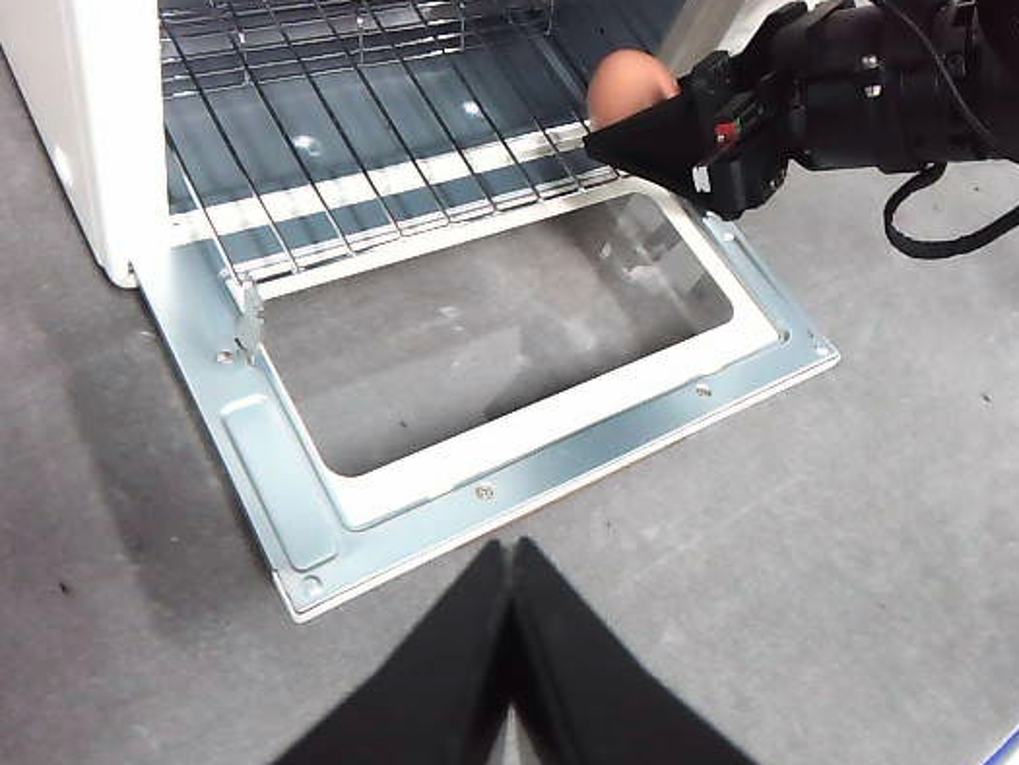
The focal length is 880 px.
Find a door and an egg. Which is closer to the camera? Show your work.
Door: pixel (517, 468), depth ≈ 37.0 cm
Egg: pixel (631, 84), depth ≈ 42.2 cm
Comparison: 37.0 < 42.2
Closer: door
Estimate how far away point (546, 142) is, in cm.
45.8
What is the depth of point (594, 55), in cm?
52.0
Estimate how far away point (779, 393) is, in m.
0.479
